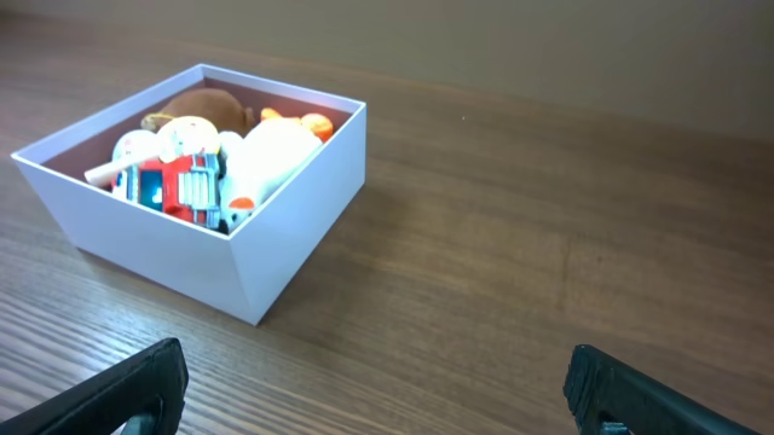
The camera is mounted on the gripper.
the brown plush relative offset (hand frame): Left by 16.2 cm, then up by 1.7 cm, then forward by 29.4 cm.
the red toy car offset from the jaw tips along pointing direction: 18.0 cm.
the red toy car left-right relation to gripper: Left.
